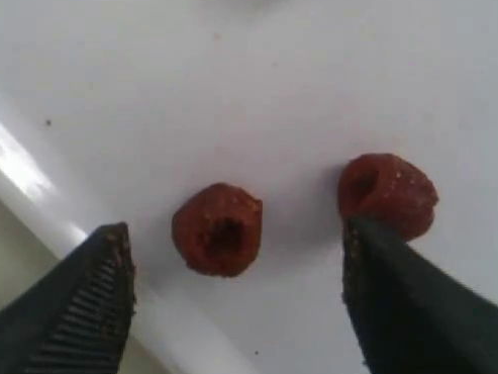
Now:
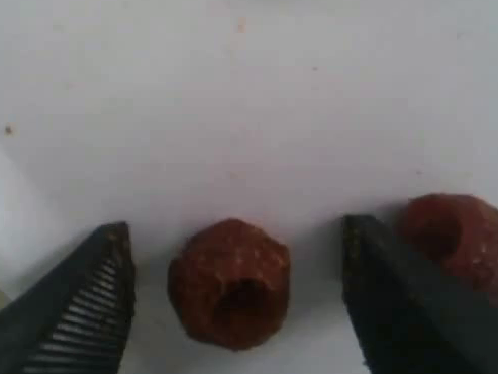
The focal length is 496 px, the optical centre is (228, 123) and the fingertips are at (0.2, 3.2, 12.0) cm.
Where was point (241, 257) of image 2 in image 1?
[225, 202]
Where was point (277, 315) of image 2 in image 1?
[253, 245]
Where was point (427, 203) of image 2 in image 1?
[360, 161]
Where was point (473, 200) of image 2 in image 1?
[391, 157]
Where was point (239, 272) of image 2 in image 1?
[222, 212]
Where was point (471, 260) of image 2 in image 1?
[383, 195]
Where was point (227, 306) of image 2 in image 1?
[216, 245]
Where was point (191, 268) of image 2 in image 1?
[188, 213]
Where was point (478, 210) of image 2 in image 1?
[392, 162]
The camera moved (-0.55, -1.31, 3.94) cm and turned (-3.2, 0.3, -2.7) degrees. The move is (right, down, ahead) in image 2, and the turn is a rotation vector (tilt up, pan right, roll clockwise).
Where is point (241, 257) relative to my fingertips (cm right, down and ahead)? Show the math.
Same point in image 1: (225, 202)
Lens distortion: small
Without the rotation = (225, 202) rotated by (3.2, -0.3, 2.7) degrees = (219, 174)
Shift in y = 174 - 257 = -83 px
Pixels from centre = 174 - 123 = 51 px
Depth = (focal length × move down - pixels from centre × move ahead) / shift = (496 × (-1.31) - 51 × 3.94) / (-83) = (-649.76 - 200.94) / (-83) = -850.7 / (-83) = 10.2 cm
Right of the camera = (x - centre x) × depth / focal length = (241 - 228) × 10.2 / 496 = 0.3 cm
Down from the camera = (y - centre y) × depth / focal length = (257 - 123) × 10.2 / 496 = 2.8 cm
From the fingertips = (right, down, depth) - fingertips = (0.3, 2.8, 10.2) - (0.2, 3.2, 12.0) = (0.1, -0.4, -1.8) cm
Would closing now pinch that exact spot? yes
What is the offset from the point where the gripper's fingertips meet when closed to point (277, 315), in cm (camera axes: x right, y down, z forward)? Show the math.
Same point in image 1: (253, 245)
Lens distortion: small
Without the rotation = (253, 245) rotated by (3.2, -0.3, 2.7) degrees = (245, 217)
Shift in y = 217 - 315 = -98 px
Pixels from centre = 217 - 123 = 94 px
Depth = (focal length × move down - pixels from centre × move ahead) / shift = (496 × (-1.31) - 94 × 3.94) / (-98) = (-649.76 - 370.36) / (-98) = -1020.12 / (-98) = 10.4 cm
Right of the camera = (x - centre x) × depth / focal length = (277 - 228) × 10.4 / 496 = 1.0 cm
Down from the camera = (y - centre y) × depth / focal length = (315 - 123) × 10.4 / 496 = 4.0 cm
From the fingertips = (right, down, depth) - fingertips = (1.0, 4.0, 10.4) - (0.2, 3.2, 12.0) = (0.8, 0.8, -1.6) cm
Would closing now pinch that exact spot? yes
